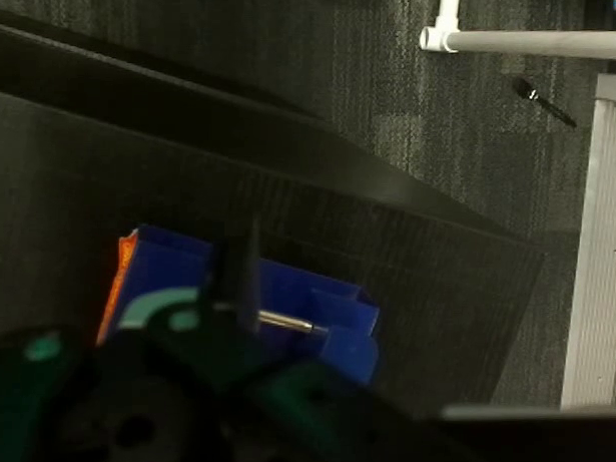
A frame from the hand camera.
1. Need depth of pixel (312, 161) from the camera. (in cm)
44.1 centimeters
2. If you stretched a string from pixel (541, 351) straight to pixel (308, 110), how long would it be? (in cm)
73.3 centimeters
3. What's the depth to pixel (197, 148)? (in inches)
14.1 inches
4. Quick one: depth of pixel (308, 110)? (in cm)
132.4 centimeters
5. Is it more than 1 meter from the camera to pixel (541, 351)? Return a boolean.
True
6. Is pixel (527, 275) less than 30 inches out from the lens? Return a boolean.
True
